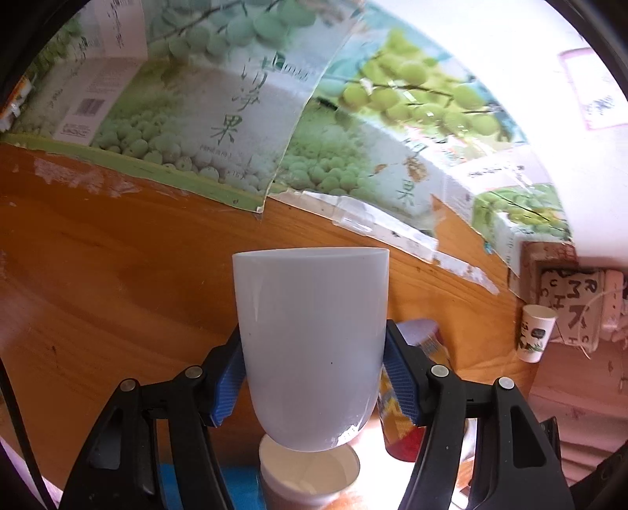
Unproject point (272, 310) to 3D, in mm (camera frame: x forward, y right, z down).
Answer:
(73, -13, 15)

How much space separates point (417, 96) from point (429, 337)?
0.555ft

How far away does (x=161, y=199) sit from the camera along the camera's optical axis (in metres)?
0.13

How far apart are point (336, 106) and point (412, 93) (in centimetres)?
6.6

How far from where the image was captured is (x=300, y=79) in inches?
5.69

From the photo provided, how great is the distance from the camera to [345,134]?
17.4 centimetres

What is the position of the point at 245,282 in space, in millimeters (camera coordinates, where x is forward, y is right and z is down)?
(77, -23, 6)

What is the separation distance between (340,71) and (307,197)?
0.324ft

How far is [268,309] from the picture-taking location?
7.4cm

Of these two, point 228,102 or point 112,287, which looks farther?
point 228,102

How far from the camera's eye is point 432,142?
0.588 ft

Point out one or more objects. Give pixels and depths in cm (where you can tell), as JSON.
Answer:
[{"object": "plain white cup", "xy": [312, 345], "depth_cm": 7.4}, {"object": "wooden table", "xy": [98, 283]}]

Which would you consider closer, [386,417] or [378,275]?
[378,275]

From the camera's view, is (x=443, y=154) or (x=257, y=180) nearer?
(x=257, y=180)

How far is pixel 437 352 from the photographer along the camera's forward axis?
0.14m

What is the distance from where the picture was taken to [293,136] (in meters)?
0.16

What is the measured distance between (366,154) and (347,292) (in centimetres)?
14.7

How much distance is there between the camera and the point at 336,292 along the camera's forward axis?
0.242 ft
